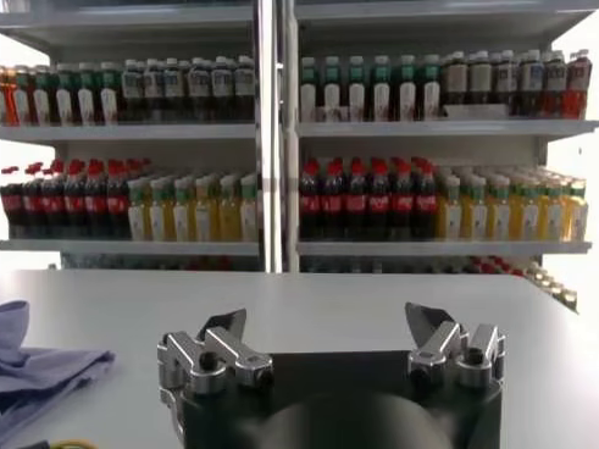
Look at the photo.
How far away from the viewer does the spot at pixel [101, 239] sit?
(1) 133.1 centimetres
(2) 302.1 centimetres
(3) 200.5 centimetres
1
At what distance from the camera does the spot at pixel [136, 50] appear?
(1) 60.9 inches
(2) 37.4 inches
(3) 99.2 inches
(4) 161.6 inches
1
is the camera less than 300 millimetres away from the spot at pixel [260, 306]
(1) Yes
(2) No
2
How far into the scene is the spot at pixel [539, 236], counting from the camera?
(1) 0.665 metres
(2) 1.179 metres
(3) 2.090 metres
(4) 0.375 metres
2
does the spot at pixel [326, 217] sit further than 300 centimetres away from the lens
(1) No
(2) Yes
1
